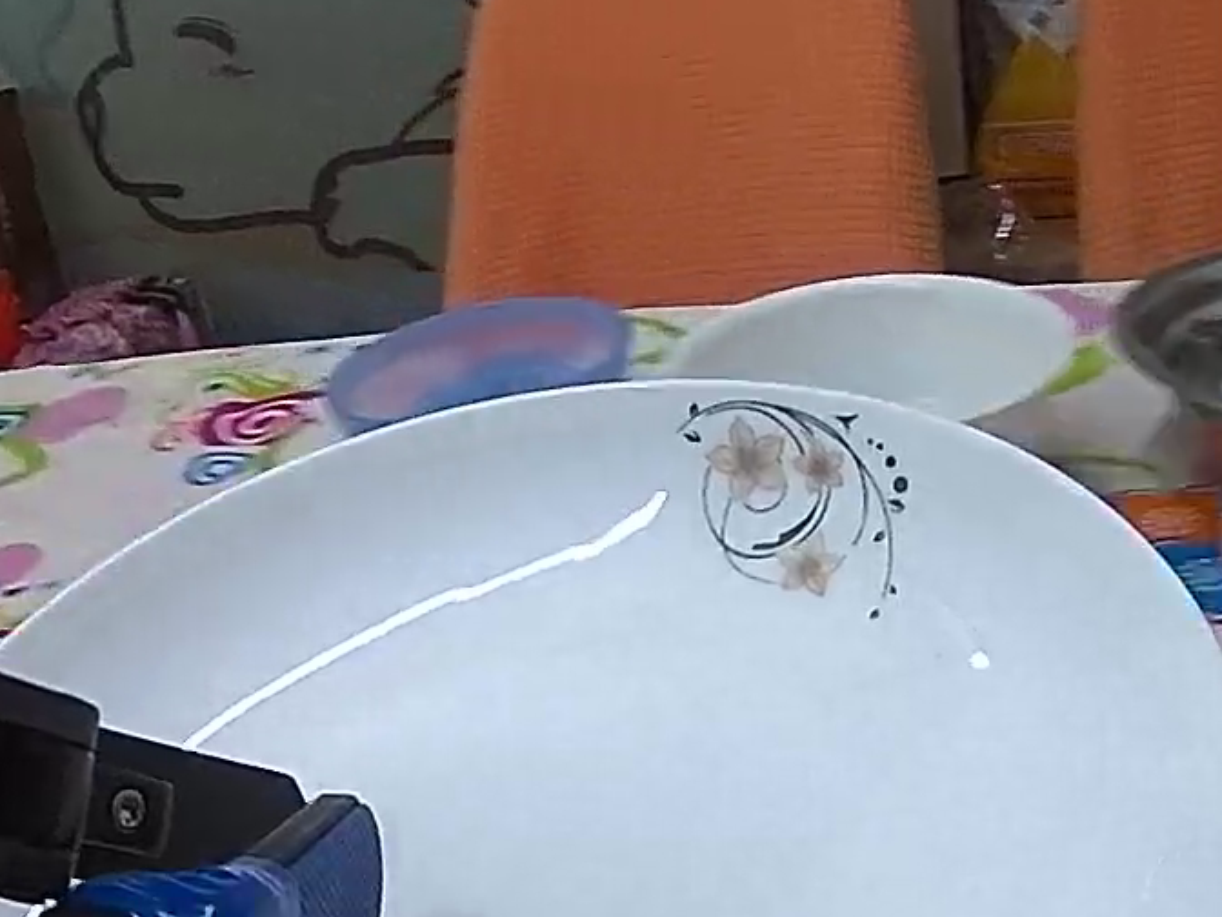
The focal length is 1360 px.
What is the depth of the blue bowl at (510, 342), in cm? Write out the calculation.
True span: about 10.1 cm
Opposite edges: (327, 386), (628, 324)
Span in the image = sqrt((628 - 327)^2 + (386 - 324)^2) = 307 px
Depth = focal length * true span / span in the image = 1360 * 10.1 / 307 = 44.7 cm
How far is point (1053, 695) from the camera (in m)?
0.152
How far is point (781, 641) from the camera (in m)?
0.177
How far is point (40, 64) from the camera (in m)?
1.560
